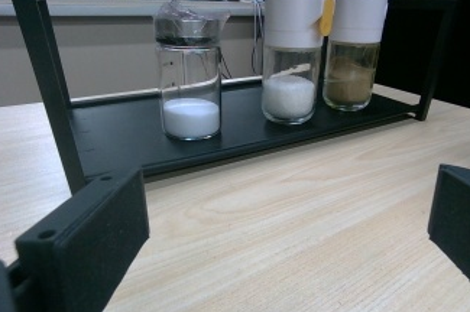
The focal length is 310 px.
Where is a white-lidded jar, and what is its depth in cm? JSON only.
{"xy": [298, 10], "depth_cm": 27.9}
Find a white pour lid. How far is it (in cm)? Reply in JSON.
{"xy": [359, 15], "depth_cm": 32.8}
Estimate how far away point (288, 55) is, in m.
0.301
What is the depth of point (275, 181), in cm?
25.6
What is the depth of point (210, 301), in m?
0.153
